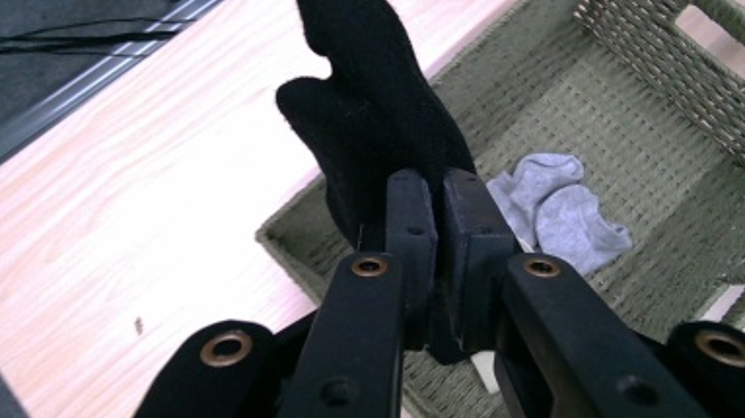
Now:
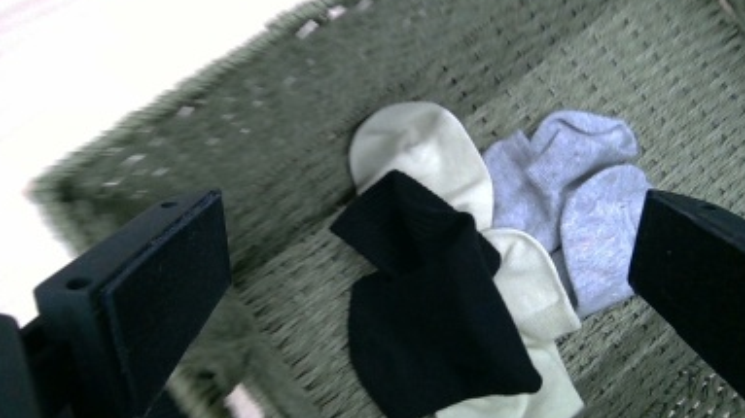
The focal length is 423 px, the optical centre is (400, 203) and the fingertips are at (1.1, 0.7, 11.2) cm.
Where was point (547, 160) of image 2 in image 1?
[521, 188]
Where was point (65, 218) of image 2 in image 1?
[272, 247]
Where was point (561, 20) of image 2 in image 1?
[524, 93]
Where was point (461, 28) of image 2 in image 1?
[458, 110]
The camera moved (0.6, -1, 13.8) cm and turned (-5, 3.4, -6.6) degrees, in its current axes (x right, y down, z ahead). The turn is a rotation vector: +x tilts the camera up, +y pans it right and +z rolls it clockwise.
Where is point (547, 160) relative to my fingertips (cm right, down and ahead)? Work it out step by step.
In image 1: (521, 188)
Lens distortion: small
With the camera's turn undone = (521, 188) rotated by (5, -3.4, 6.6) degrees = (498, 164)
Shift in x = 498 - 547 = -49 px
Pixels from centre = 498 - 400 = 98 px
Depth = (focal length * move right - pixels from centre * move ahead) / shift = (423 * 0.6 - 98 * 13.8) / (-49) = (253.8 - 1352.4) / (-49) = -1098.6 / (-49) = 22.4 cm
Right of the camera = (x - centre x) * depth / focal length = (547 - 400) * 22.4 / 423 = 7.8 cm
Down from the camera = (y - centre y) * depth / focal length = (160 - 203) * 22.4 / 423 = -2.3 cm
Offset = (right, down, depth) - fingertips = (7.8, -2.3, 22.4) - (1.1, 0.7, 11.2) = (6.7, -3.0, 11.2) cm
Is that point where the fingertips would close? no
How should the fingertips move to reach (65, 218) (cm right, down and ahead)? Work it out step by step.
In image 1: (272, 247)
Lens distortion: small
With the camera's turn undone = (272, 247) rotated by (5, -3.4, 6.6) degrees = (242, 194)
Shift in x = 242 - 65 = 177 px
Pixels from centre = 242 - 400 = -158 px
Depth = (focal length * move right - pixels from centre * move ahead) / shift = (423 * 0.6 - (-158) * 13.8) / 177 = (253.8 - (-2180.4)) / 177 = 2434.2 / 177 = 13.8 cm
Right of the camera ~ -11.1 cm
Down from the camera ~ 0.5 cm
Offset = (right, down, depth) - fingertips = (-11.1, 0.5, 13.8) - (1.1, 0.7, 11.2) = (-12.2, -0.2, 2.6) cm
Is that point where the fingertips would close? no
